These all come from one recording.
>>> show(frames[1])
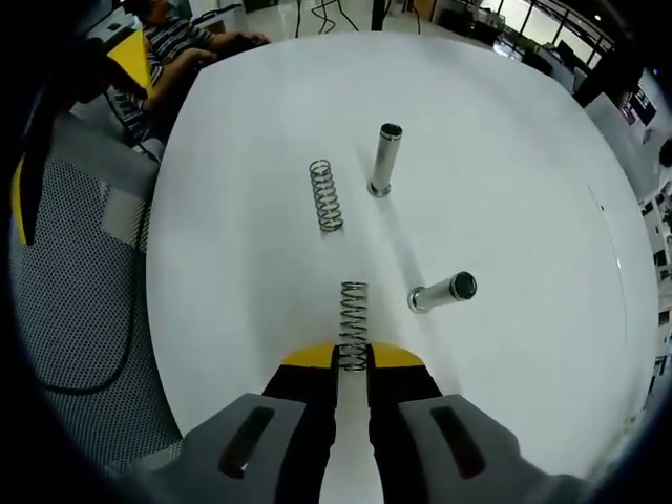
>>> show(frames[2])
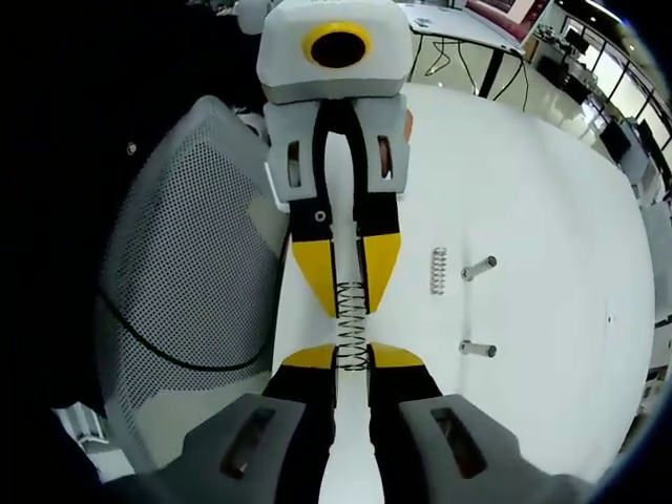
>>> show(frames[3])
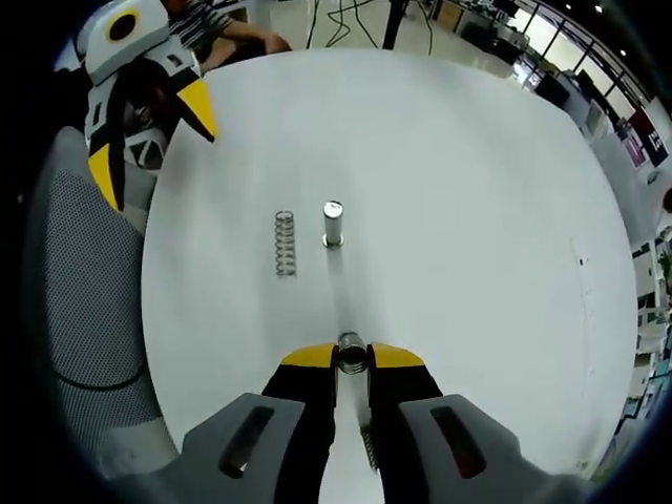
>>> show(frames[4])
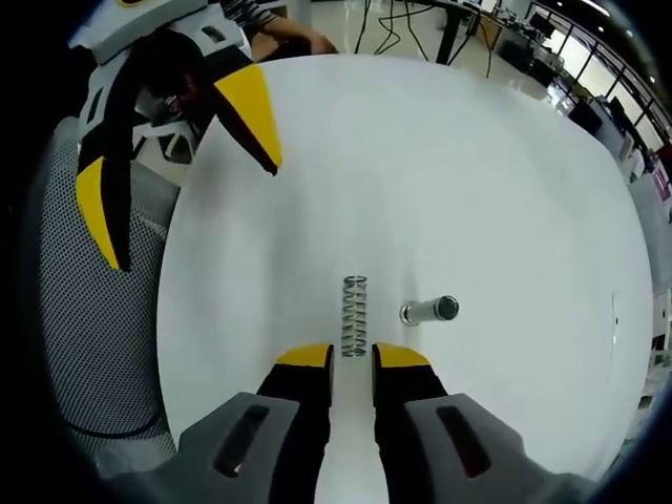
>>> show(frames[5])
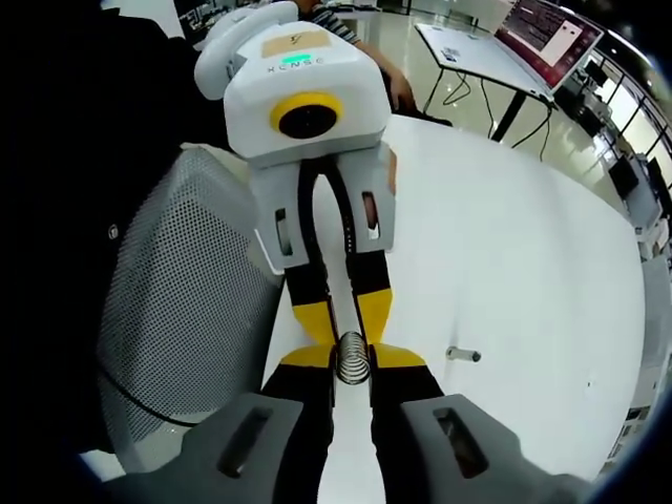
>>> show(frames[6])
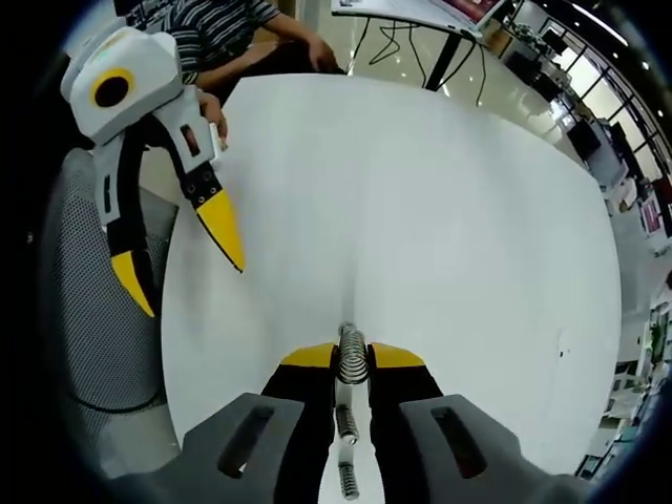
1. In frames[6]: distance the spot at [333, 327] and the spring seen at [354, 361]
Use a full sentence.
The Euclidean distance from the spot at [333, 327] to the spring seen at [354, 361] measures 3.8 inches.
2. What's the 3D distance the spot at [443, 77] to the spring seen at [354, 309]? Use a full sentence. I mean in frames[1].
The spring seen at [354, 309] lies at a distance from the spot at [443, 77] of about 13.0 inches.
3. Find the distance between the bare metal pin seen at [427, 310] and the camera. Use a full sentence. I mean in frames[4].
From where the picture was taken, the bare metal pin seen at [427, 310] is about 3.9 inches away.
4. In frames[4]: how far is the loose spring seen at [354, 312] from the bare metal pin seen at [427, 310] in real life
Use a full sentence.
Between the bare metal pin seen at [427, 310] and the loose spring seen at [354, 312], the distance is 2.2 inches.
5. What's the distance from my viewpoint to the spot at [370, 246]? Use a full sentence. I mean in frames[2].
Looking through the camera, the spot at [370, 246] is about 4.7 inches away.
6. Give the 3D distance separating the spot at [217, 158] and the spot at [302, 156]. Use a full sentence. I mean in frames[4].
The real-world distance between the spot at [217, 158] and the spot at [302, 156] is approximately 3.7 inches.
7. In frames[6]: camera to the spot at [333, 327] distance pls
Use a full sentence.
The spot at [333, 327] lies at roughly 7.9 inches from the camera.
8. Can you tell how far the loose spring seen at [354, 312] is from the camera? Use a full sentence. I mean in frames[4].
The loose spring seen at [354, 312] sits 5.5 inches from the camera.
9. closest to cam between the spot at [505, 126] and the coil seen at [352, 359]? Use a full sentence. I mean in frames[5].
Comparing how far the spot at [505, 126] and the coil seen at [352, 359] are from the camera, the nearer is the coil seen at [352, 359].
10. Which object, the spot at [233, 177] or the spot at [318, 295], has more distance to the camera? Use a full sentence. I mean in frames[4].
Checking the spot at [233, 177] against the spot at [318, 295], the farther from the camera turns out to be the spot at [233, 177].
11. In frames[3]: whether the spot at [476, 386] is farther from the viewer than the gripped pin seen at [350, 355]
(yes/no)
Yes
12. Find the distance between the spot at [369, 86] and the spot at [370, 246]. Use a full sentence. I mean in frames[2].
In the real scene, the spot at [369, 86] and the spot at [370, 246] are separated by 3.4 inches, point to point.
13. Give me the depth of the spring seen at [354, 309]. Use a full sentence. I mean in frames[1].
The picture puts the spring seen at [354, 309] at a depth of 5.1 inches.
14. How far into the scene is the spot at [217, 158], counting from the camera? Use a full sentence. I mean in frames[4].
The camera is separated from the spot at [217, 158] by 7.5 inches.
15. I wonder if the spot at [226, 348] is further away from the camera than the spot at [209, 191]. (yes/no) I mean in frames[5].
Yes
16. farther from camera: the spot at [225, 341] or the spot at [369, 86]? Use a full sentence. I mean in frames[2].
Between the spot at [369, 86] and the spot at [225, 341], the one that lies farther from the camera is the spot at [225, 341].
